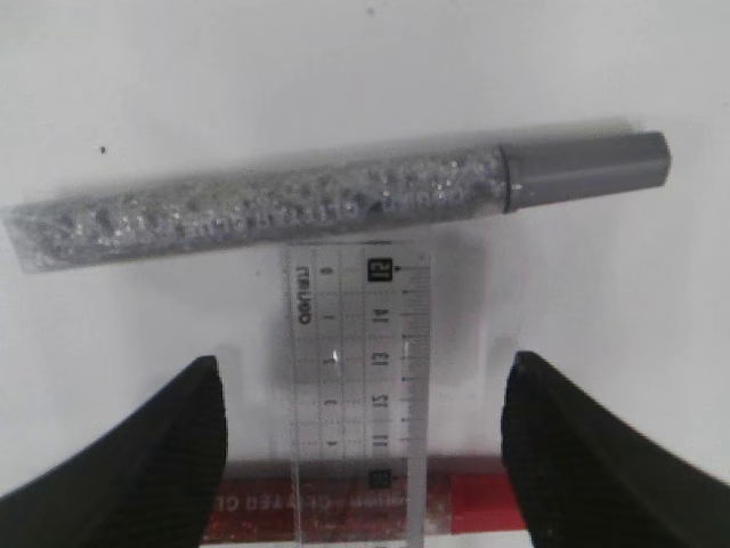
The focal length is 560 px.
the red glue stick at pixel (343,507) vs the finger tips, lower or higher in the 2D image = lower
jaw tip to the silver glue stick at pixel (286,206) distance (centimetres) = 4.0
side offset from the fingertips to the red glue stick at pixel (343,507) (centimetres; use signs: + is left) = +0.5
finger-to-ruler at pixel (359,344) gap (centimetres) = 0.8
